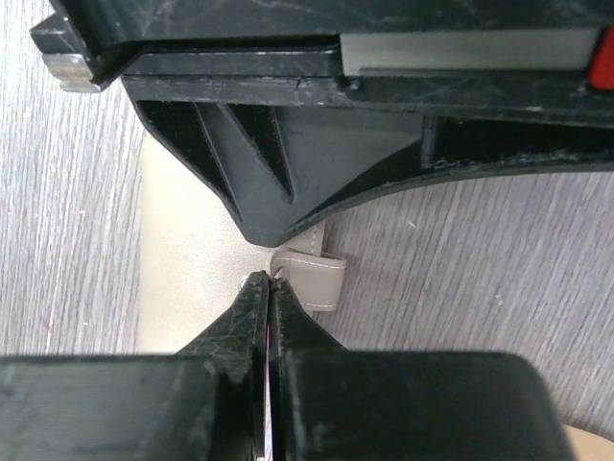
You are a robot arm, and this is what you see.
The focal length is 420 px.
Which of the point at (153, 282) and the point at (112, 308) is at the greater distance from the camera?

the point at (112, 308)

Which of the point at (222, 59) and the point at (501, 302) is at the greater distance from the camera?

the point at (501, 302)

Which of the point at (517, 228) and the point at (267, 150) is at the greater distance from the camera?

the point at (517, 228)

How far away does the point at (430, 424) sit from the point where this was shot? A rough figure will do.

approximately 3cm

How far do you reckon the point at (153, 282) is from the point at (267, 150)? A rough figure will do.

approximately 10cm

